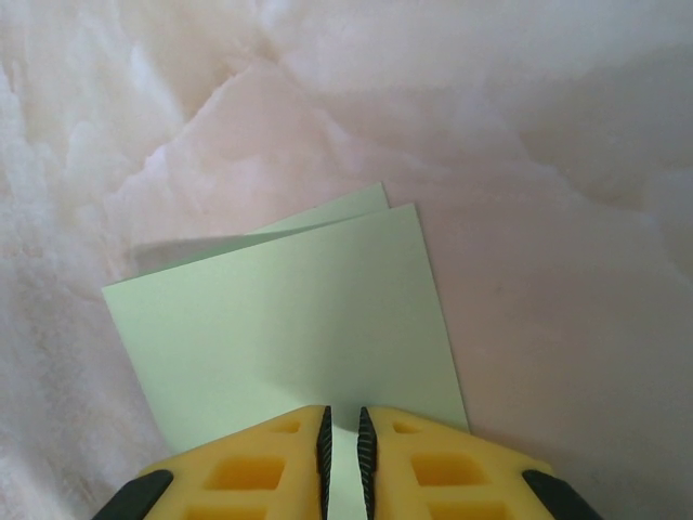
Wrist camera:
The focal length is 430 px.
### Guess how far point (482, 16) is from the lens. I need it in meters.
That's 0.063 m.

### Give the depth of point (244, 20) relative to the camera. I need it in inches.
Point (244, 20) sits about 3.4 in away.

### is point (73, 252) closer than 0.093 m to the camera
No

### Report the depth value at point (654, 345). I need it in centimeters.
That's 6.0 cm.

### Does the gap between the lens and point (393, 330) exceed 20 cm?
No

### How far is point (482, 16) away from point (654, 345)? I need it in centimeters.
roughly 5.4 cm

